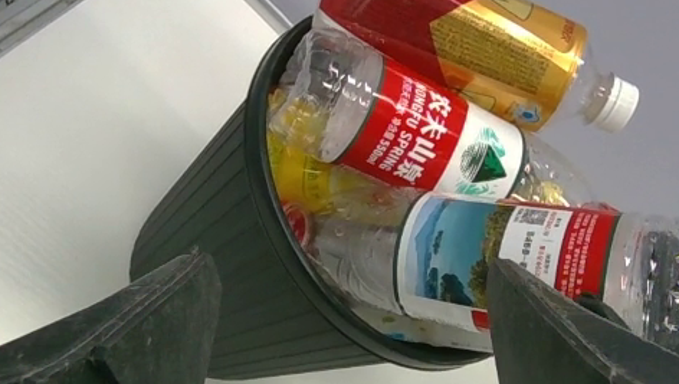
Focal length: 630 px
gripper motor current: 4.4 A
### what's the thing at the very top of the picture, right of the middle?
it's a red and gold drink can.

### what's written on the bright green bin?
the bin isn't bright green, it's dark, and no writing shows on it

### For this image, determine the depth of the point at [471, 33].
About 33 cm

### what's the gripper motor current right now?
the gripper motor current is 4.4 A.

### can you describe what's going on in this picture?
a dark ribbed bin is packed with used drink containers, mostly clear plastic bottles with printed labels, plus a red and gold can near the top. black gripper fingers show at the bottom of the view, and the surfaces behind are pale and plain.

